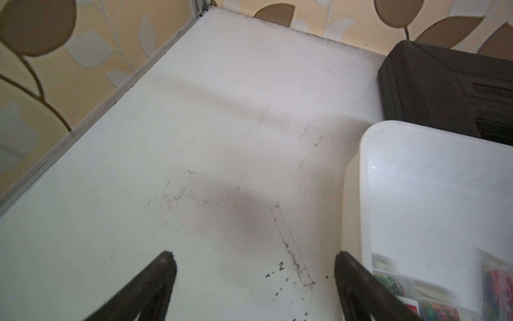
Q1. Estimate the sideways and vertical offset of the black hard case near column 444, row 83 from the gripper's line of sight.
Options: right: 263 millimetres and up: 65 millimetres | left: 263 millimetres and up: 65 millimetres | right: 263 millimetres and down: 65 millimetres | left: 263 millimetres and down: 65 millimetres
A1. right: 263 millimetres and up: 65 millimetres

Q2. What depth does the camera see the black hard case near column 444, row 83 at?
Options: 548 millimetres | 249 millimetres | 1204 millimetres | 2646 millimetres
A2. 249 millimetres

